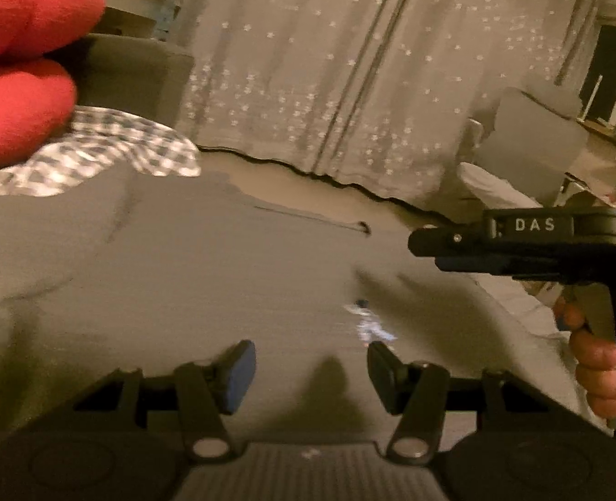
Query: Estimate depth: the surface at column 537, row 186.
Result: It's about 134.2 cm away.
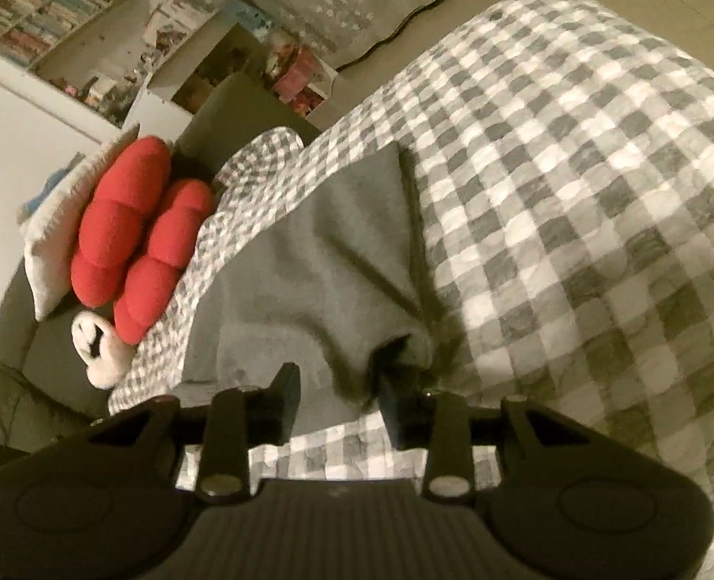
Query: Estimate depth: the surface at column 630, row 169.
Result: It's about 14.0 cm away.
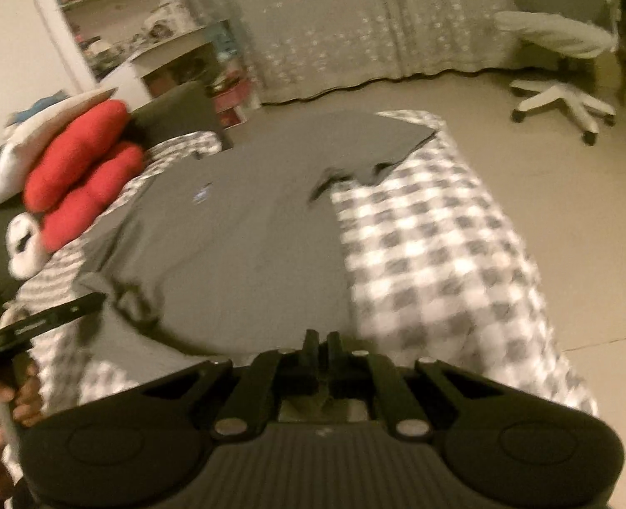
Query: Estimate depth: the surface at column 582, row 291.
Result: It's about 49.7 cm away.
